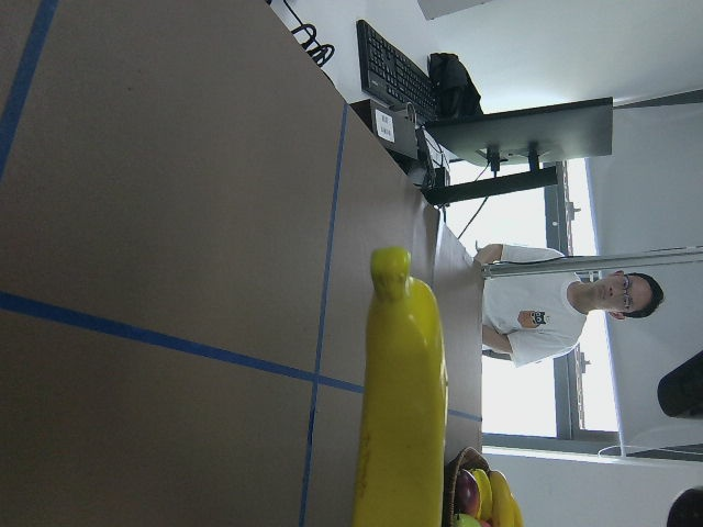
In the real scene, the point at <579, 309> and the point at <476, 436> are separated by 111.5 cm, point to point.
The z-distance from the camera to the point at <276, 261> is 56.1 cm.
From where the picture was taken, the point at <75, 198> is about 35.6 cm away.
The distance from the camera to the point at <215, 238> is 47.9 cm.
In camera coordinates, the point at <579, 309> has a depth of 209.5 cm.
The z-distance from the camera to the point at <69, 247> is 34.9 cm.
